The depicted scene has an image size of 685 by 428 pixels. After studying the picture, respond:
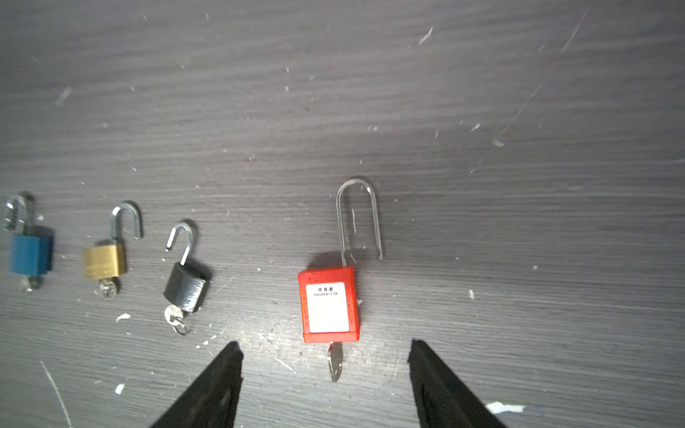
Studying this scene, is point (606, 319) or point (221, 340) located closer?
point (606, 319)

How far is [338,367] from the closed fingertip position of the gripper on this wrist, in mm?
94

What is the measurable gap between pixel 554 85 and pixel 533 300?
0.439ft

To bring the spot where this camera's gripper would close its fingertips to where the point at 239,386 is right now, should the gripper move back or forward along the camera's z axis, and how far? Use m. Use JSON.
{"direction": "back", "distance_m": 0.019}

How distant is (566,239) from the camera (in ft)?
0.510

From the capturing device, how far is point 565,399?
0.153m

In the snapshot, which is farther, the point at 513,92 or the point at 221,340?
the point at 221,340

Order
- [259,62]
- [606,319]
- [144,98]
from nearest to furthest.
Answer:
1. [606,319]
2. [259,62]
3. [144,98]

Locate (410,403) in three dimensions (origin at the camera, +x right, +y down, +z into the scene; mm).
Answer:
(60, 125, 171)

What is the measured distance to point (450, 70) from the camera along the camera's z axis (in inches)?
6.76

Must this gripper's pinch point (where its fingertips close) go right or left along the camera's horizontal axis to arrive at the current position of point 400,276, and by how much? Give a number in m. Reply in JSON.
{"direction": "right", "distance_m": 0.054}

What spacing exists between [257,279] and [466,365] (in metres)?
0.163

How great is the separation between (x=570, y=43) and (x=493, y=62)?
46 mm

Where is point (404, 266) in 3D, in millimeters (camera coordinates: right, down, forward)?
(56, 34, 174)

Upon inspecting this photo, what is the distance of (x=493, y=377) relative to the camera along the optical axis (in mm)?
161

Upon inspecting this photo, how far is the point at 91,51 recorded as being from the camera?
235mm

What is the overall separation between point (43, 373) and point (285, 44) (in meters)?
0.375

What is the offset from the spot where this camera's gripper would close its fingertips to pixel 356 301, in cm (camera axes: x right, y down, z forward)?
(2.2, 0.5, 7.4)

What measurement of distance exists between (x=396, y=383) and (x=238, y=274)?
0.471 feet

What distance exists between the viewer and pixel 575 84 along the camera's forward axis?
0.514 feet

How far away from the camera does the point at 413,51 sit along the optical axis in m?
0.177

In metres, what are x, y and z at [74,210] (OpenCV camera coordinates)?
(-0.247, -0.006, 0.234)

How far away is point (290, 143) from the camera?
193mm

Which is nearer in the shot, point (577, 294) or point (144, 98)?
point (577, 294)

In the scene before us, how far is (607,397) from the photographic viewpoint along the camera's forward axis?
149 mm

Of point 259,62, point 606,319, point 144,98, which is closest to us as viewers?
point 606,319

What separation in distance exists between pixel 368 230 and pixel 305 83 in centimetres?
12.0
